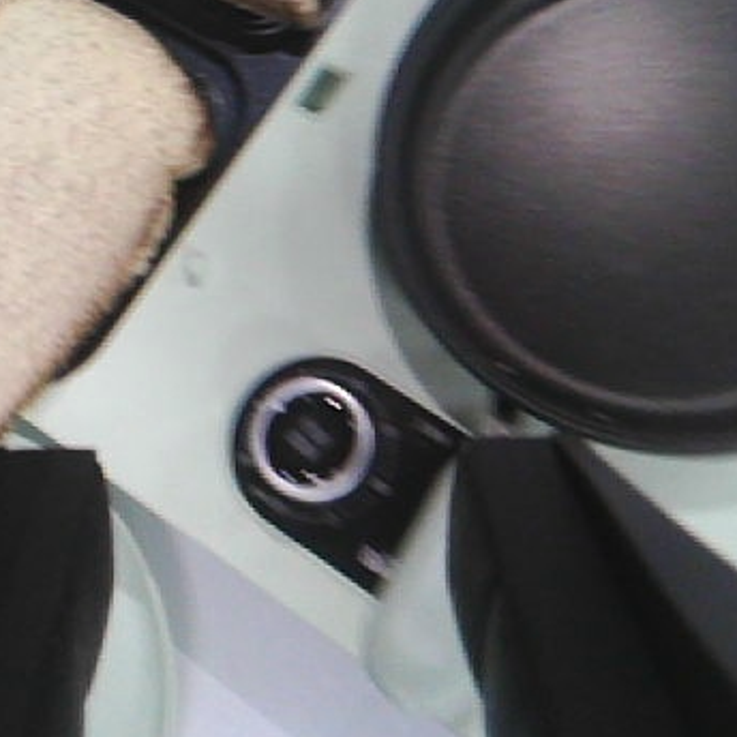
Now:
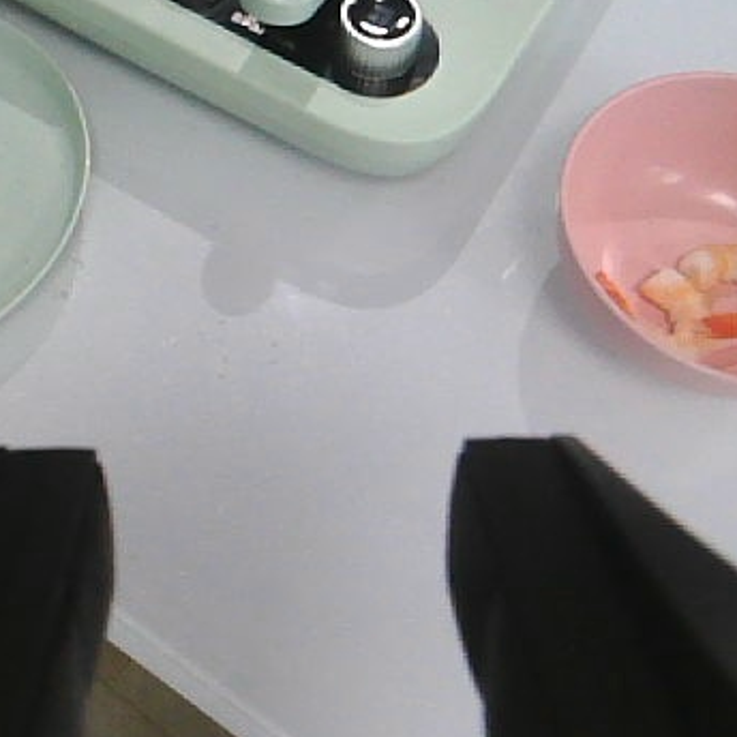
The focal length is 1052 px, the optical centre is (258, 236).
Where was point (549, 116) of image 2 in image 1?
out of view
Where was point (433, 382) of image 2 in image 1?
out of view
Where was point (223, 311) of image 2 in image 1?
out of view
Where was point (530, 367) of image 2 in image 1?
out of view
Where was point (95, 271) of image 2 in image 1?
out of view
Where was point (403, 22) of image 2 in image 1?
hidden
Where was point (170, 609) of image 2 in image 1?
out of view
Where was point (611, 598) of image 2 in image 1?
on the gripper
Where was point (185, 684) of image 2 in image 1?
out of view
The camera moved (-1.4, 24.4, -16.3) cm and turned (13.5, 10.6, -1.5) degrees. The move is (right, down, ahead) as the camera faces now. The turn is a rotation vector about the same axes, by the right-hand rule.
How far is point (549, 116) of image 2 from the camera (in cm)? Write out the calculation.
Same point in image 1: out of view, so can't triangulate
Depth ~ 48.0 cm
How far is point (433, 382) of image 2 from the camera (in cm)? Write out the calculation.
Same point in image 1: out of view, so can't triangulate
Depth ~ 41.7 cm
